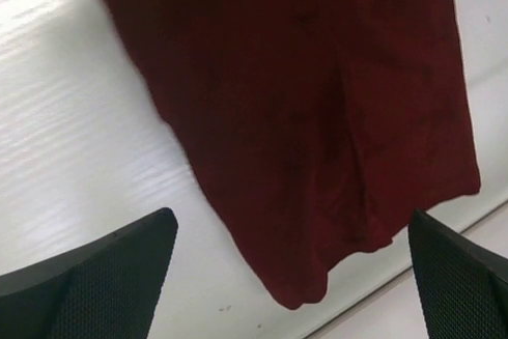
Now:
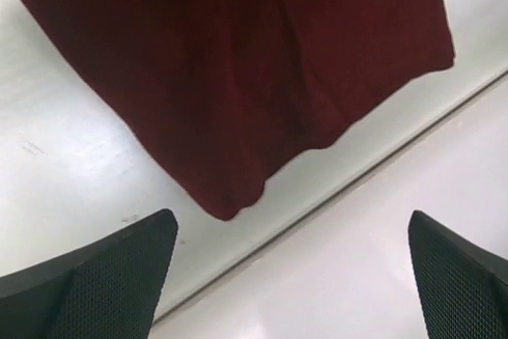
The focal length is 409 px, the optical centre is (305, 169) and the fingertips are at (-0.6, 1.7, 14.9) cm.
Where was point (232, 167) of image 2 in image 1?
[302, 270]
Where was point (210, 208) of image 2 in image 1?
[281, 299]
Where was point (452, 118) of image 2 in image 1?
[480, 226]
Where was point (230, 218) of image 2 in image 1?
[296, 307]
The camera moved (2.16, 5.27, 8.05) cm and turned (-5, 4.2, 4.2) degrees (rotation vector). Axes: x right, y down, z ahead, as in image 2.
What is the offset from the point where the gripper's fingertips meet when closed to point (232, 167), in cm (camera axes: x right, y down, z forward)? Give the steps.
In image 1: (302, 270)
Lens distortion: small
With the camera's turn undone = (302, 270) rotated by (5, -4.2, -4.2) degrees = (278, 234)
Shift in y = 234 − 167 = 67 px
Pixels from centre = 234 − 169 = 65 px
Depth = (focal length × move down − pixels from centre × move ahead) / shift = (409 × 5.27 − 65 × 8.05) / 67 = (2155.43 − 523.25) / 67 = 1632.18 / 67 = 24.4 cm
Right of the camera = (x − centre x) × depth / focal length = (232 − 305) × 24.4 / 409 = -4.4 cm
Down from the camera = (y − centre y) × depth / focal length = (167 − 169) × 24.4 / 409 = -0.1 cm
From the fingertips = (right, down, depth) − fingertips = (-4.4, -0.1, 24.4) − (-0.6, 1.7, 14.9) = (-3.8, -1.8, 9.5) cm
Between the fingers? no
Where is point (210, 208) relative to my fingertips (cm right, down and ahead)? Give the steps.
In image 1: (281, 299)
Lens distortion: small
With the camera's turn undone = (281, 299) rotated by (5, -4.2, -4.2) degrees = (260, 264)
Shift in y = 264 − 208 = 56 px
Pixels from centre = 264 − 169 = 95 px
Depth = (focal length × move down − pixels from centre × move ahead) / shift = (409 × 5.27 − 95 × 8.05) / 56 = (2155.43 − 764.75) / 56 = 1390.68 / 56 = 24.8 cm
Right of the camera = (x − centre x) × depth / focal length = (210 − 305) × 24.8 / 409 = -5.8 cm
Down from the camera = (y − centre y) × depth / focal length = (208 − 169) × 24.8 / 409 = 2.4 cm
From the fingertips = (right, down, depth) − fingertips = (-5.8, 2.4, 24.8) − (-0.6, 1.7, 14.9) = (-5.2, 0.7, 9.9) cm
Between the fingers? no
